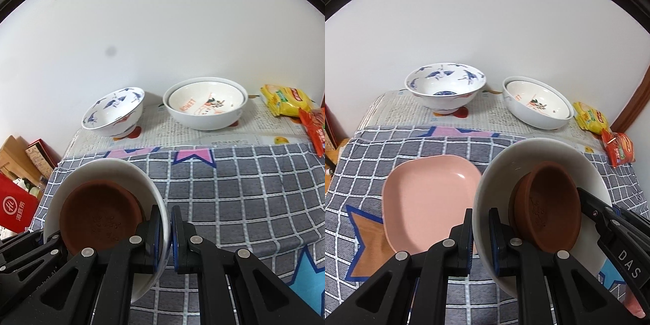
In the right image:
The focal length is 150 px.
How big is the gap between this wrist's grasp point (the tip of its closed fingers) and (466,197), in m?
0.09

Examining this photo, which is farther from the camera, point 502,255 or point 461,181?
point 461,181

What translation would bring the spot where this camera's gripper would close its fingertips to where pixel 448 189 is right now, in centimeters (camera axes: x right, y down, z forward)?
(-5.1, -0.6, 9.0)

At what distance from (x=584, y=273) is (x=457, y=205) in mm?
184

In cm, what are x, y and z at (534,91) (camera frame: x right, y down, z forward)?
(14.2, -21.3, 41.4)

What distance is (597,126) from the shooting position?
39.9 centimetres

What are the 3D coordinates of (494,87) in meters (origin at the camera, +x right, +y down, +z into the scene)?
(0.022, -0.228, 0.427)

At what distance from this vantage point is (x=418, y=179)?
0.21 metres

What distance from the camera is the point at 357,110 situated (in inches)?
15.10

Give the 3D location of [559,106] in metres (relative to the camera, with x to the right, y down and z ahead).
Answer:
(0.205, -0.163, 0.386)

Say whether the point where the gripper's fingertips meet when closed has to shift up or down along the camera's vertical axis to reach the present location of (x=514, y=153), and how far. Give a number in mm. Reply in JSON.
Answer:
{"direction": "up", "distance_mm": 51}

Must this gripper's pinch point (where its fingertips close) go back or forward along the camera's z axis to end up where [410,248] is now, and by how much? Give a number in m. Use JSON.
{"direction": "forward", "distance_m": 0.027}

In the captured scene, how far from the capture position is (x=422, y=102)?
27.1 centimetres

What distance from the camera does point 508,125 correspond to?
349 millimetres

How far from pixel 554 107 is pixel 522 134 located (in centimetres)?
16.2

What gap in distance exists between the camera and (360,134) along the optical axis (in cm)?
25.0

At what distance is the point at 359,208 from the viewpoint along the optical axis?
0.16 m

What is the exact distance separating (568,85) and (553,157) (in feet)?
1.49

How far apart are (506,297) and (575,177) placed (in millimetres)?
184

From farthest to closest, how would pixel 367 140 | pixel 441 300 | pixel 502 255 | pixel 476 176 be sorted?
1. pixel 367 140
2. pixel 476 176
3. pixel 502 255
4. pixel 441 300

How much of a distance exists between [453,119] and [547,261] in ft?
1.05

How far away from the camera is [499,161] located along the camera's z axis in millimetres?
102

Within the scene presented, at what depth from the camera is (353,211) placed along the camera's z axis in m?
0.16

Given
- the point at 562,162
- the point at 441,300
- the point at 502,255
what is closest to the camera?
the point at 441,300

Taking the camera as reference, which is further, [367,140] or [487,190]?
[367,140]

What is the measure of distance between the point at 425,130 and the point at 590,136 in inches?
19.05

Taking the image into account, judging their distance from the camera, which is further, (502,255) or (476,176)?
(476,176)
